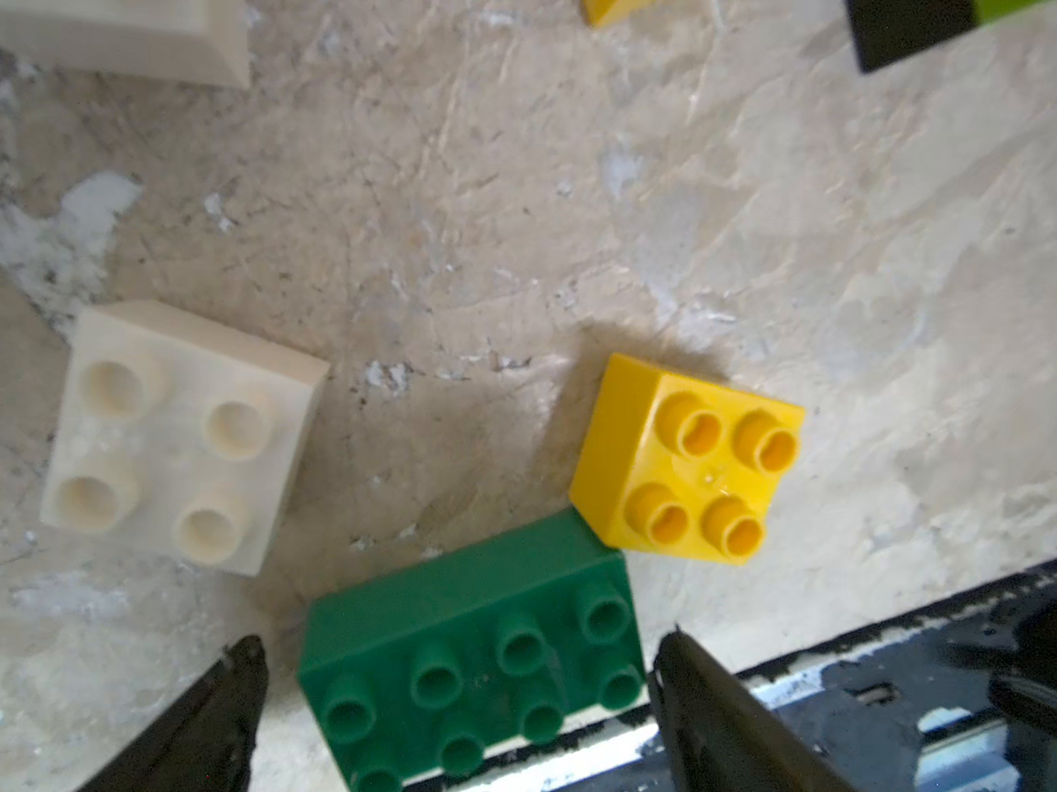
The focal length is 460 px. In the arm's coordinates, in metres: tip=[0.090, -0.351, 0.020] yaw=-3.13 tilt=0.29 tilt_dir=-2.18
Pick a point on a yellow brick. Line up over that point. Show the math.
Yellow brick: pixel (688, 454)
Where the gripper would land: (470, 662)
Offset right in the picture ~ 0.037 m
Offset up in the picture ~ 0.045 m
Picture right, in the arm's axes = (cos(yaw), sin(yaw)) = (cos(-3.13), sin(-3.13)) = (-1.000, -0.012)
Picture up, in the arm's axes = (-sin(yaw), cos(yaw)) = (0.012, -1.000)
Move = offset right * picture right + offset up * picture up = 0.037 * (-1.000, -0.012) + 0.045 * (0.012, -1.000) = (-0.036, -0.045) m
New position = tip + move = (0.090, -0.351) + (-0.036, -0.045) = (0.054, -0.396) m
Length of the move = sqrt((-0.036)**2 + (-0.045)**2) = 0.058 m
Lined up already (within 0.02 m)? 0.058 >= 0.02, so no
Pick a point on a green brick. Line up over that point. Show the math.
Green brick: pixel (455, 656)
Where the gripper would land: (470, 662)
Offset right in the picture ~ -0.004 m
Offset up in the picture ~ 0.009 m
Picture right, in the arm's axes = (cos(yaw), sin(yaw)) = (cos(-3.13), sin(-3.13)) = (-1.000, -0.012)
Picture up, in the arm's axes = (-sin(yaw), cos(yaw)) = (0.012, -1.000)
Move = offset right * picture right + offset up * picture up = -0.004 * (-1.000, -0.012) + 0.009 * (0.012, -1.000) = (0.004, -0.009) m
New position = tip + move = (0.090, -0.351) + (0.004, -0.009) = (0.094, -0.360) m
Length of the move = sqrt(0.004**2 + (-0.009)**2) = 0.010 m
Lined up already (within 0.02 m)? 0.010 < 0.02, so yes
